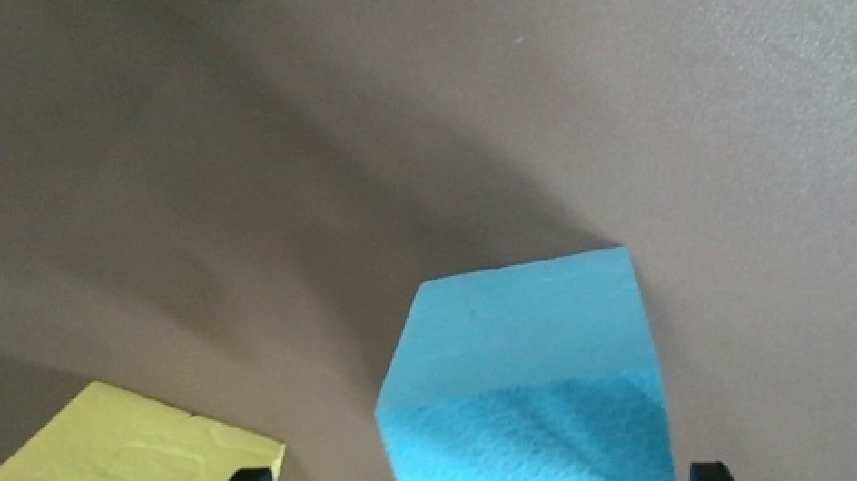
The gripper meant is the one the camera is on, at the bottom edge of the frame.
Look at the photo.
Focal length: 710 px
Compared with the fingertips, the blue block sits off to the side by 9 mm to the right.
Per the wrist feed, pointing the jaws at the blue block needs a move up.
